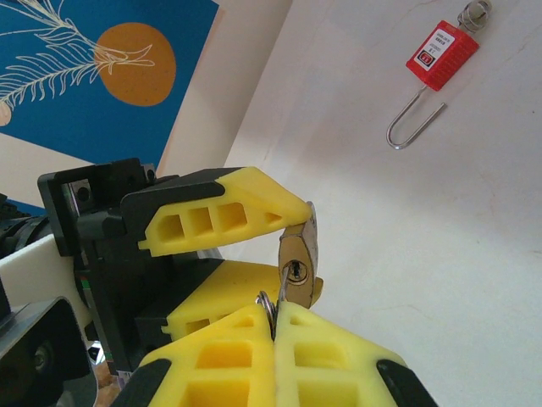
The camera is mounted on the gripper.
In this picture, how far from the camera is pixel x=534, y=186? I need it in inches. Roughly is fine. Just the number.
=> 8
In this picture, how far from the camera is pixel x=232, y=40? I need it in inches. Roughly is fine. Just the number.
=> 29
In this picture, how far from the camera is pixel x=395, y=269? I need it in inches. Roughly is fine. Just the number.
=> 11
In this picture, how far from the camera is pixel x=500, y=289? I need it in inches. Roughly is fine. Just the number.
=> 8
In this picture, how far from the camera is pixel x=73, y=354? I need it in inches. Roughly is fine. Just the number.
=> 5
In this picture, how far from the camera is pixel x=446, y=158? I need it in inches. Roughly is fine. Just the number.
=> 10
